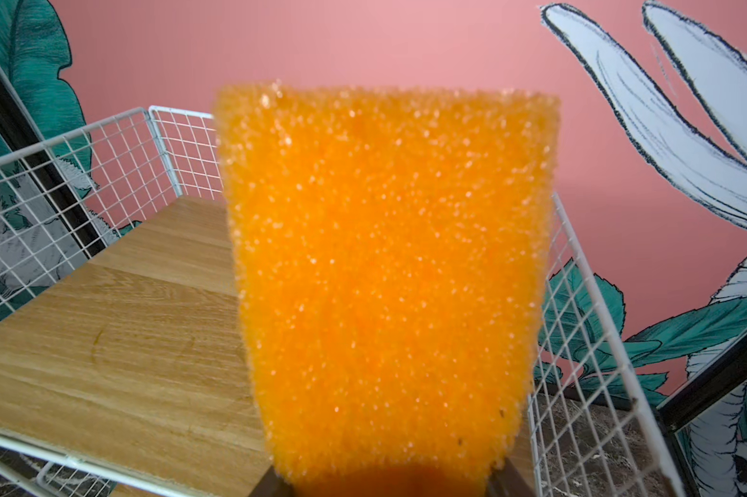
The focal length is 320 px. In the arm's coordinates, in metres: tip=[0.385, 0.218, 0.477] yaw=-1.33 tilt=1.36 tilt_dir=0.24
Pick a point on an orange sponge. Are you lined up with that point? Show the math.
Orange sponge: pixel (388, 274)
Where the gripper would land if it went straight down: (384, 457)
Gap right in the picture ≈ -0.001 m
Gap up in the picture ≈ 0.005 m
Picture right, in the arm's axes = (cos(yaw), sin(yaw)) = (cos(-1.33), sin(-1.33)) = (0.238, -0.971)
Picture up, in the arm's axes = (-sin(yaw), cos(yaw)) = (0.971, 0.238)
Move = gap right · picture right + gap up · picture up = -0.001 · (0.238, -0.971) + 0.005 · (0.971, 0.238) = (0.005, 0.002) m
New position = tip + move = (0.385, 0.218) + (0.005, 0.002) = (0.390, 0.220) m
Length of the move = √(0.005² + 0.002²) = 0.005 m
Lined up (within 0.02 m)? 0.005 < 0.02, so yes
